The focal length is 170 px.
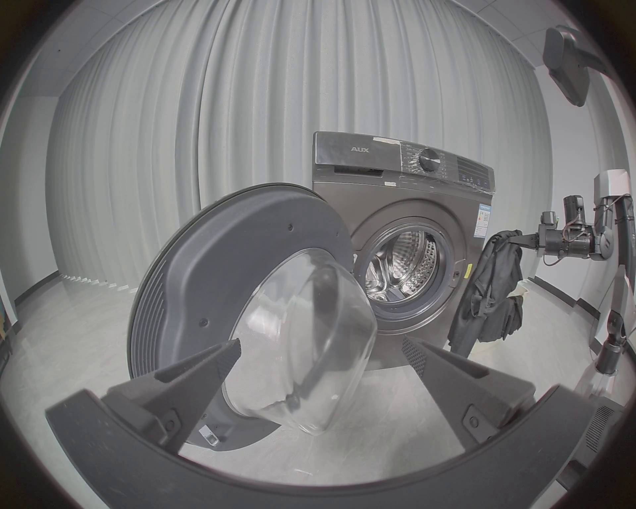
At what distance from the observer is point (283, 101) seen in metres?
0.737

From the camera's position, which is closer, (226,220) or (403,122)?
(226,220)

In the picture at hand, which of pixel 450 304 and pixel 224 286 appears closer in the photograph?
pixel 224 286

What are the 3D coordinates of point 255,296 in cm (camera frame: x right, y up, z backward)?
(-6.4, -4.4, -17.0)

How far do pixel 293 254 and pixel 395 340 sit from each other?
23.11 inches

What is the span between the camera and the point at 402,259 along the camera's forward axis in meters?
0.802

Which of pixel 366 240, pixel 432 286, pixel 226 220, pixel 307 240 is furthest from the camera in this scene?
pixel 432 286

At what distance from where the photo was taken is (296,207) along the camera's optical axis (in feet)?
0.646

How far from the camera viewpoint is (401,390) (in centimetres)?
54.6

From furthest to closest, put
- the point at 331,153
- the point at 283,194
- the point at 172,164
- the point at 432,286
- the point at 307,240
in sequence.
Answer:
1. the point at 172,164
2. the point at 432,286
3. the point at 331,153
4. the point at 307,240
5. the point at 283,194

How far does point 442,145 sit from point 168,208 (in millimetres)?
1790

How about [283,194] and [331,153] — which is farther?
[331,153]

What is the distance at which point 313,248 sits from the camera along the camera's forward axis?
0.251m

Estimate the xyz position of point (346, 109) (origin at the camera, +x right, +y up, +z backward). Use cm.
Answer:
(15.8, 78.7, -75.0)

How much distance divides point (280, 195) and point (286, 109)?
3.100ft

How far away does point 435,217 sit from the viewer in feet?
1.444

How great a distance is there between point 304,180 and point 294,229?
2.672 ft

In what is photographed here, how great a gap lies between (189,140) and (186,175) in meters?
0.207

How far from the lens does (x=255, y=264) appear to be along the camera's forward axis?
0.535 ft

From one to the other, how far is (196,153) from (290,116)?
0.580 metres

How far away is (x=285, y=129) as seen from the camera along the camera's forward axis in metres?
0.804

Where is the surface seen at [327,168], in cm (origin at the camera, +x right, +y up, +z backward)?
(2.3, 20.7, -38.7)

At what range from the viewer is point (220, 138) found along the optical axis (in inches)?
30.00
